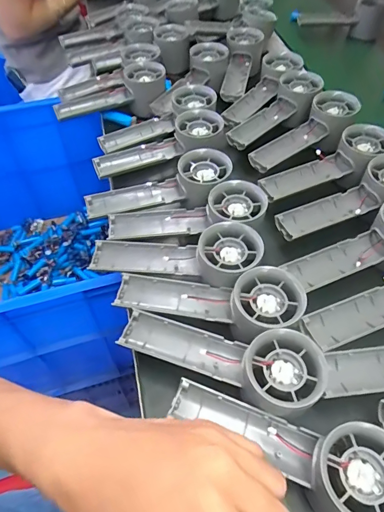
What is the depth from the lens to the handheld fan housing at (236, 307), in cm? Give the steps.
Edge pixels: (115, 305), (306, 292)
True size across the view: about 16.3 cm
Size in pixels = sqrt((306 - 115)^2 + (305 - 292)^2) = 191 px
Focal length: about 380 px
Depth = focal length * true size / size in pixels = 380 * 16.3 / 191 = 32.4 cm
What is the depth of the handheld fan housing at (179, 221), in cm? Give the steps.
Edge pixels: (108, 219), (268, 202)
True size across the view: about 16.1 cm
Size in pixels = sqrt((268 - 108)^2 + (219 - 202)^2) = 161 px
Depth = focal length * true size / size in pixels = 380 * 16.1 / 161 = 38.0 cm
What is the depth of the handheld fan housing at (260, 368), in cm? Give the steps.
Edge pixels: (133, 311), (321, 396)
True size across the view: about 16.2 cm
Size in pixels = sqrt((321 - 133)^2 + (396 - 311)^2) = 206 px
Depth = focal length * true size / size in pixels = 380 * 16.2 / 206 = 29.9 cm
